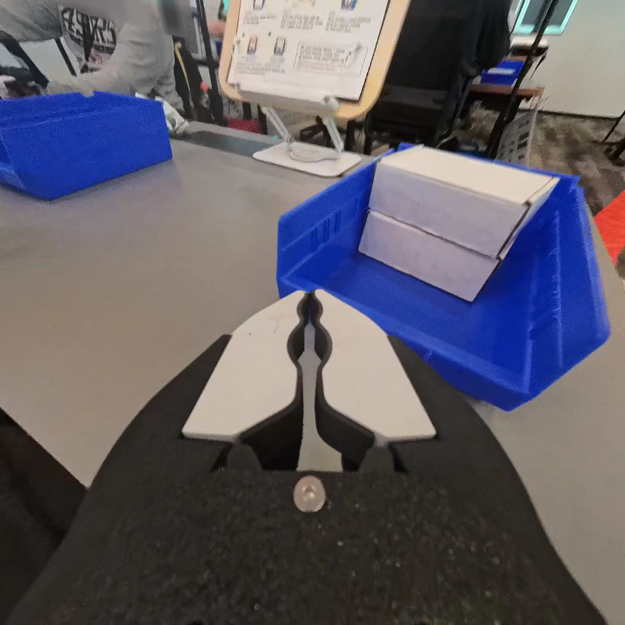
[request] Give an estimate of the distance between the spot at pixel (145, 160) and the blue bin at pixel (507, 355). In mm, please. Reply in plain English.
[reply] The 3D distance between the spot at pixel (145, 160) and the blue bin at pixel (507, 355) comes to 694 mm.
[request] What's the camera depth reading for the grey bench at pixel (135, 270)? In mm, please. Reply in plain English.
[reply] The grey bench at pixel (135, 270) appears at a camera distance of 317 mm.
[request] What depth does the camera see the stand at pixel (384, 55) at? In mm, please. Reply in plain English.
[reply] From the look of it, the stand at pixel (384, 55) is 410 mm from the camera.
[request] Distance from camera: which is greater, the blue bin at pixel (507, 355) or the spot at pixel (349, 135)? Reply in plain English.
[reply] Depth comparison of the blue bin at pixel (507, 355) and the spot at pixel (349, 135): the farther is the spot at pixel (349, 135).
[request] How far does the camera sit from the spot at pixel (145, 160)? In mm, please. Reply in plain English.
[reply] Seen from the camera, the spot at pixel (145, 160) lies at a depth of 539 mm.
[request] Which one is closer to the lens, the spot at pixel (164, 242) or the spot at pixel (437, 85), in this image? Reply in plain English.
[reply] Of the two, the spot at pixel (164, 242) and the spot at pixel (437, 85), the one nearest the camera is the spot at pixel (164, 242).
